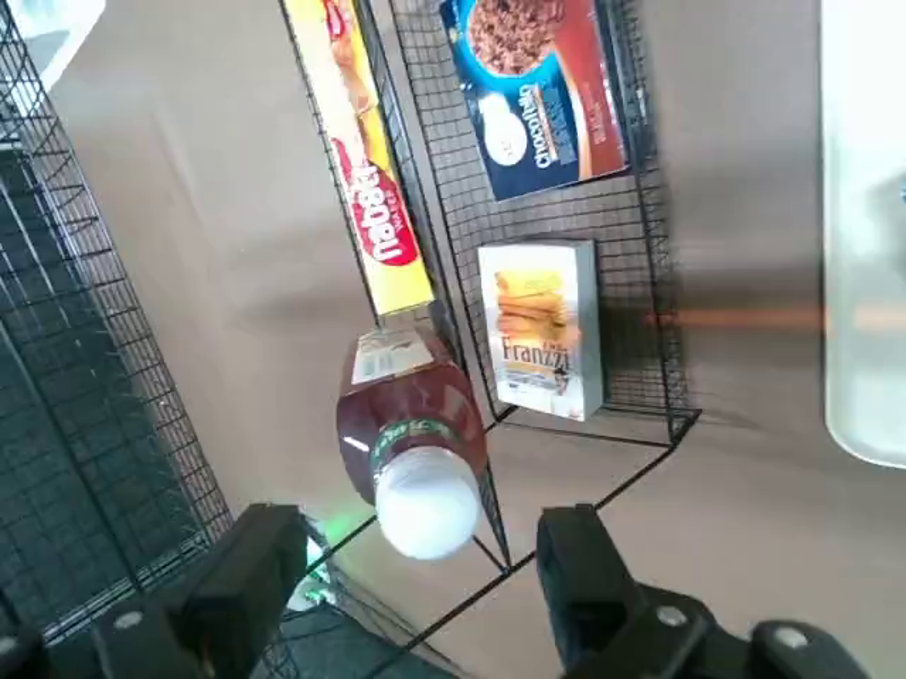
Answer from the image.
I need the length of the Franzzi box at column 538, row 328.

161 mm

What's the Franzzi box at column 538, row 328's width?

105 mm

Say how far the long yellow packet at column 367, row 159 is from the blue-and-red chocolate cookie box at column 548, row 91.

156 mm

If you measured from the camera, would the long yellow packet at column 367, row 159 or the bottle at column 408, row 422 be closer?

the bottle

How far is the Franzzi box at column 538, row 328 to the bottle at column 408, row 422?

254 mm

